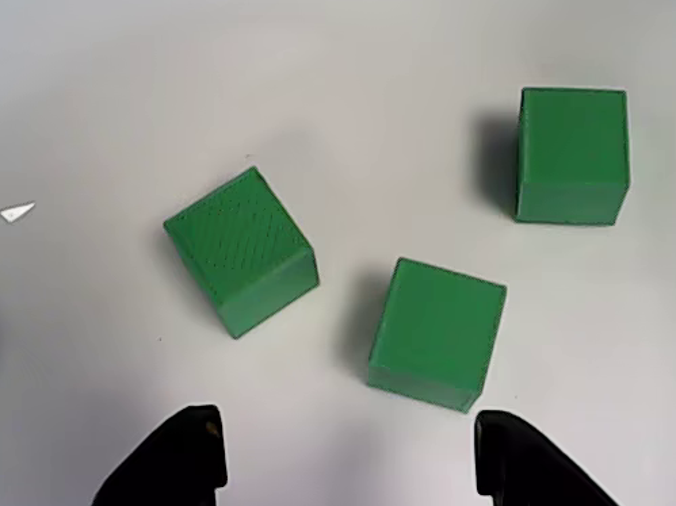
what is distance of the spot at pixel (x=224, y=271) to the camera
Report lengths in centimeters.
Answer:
13.4cm
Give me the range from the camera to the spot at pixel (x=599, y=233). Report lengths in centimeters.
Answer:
15.8cm
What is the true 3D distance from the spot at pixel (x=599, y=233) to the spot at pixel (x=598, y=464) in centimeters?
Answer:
5.2cm
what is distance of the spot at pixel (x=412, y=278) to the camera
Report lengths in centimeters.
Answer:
13.4cm
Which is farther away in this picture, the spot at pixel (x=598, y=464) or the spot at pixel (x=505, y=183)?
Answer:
the spot at pixel (x=505, y=183)
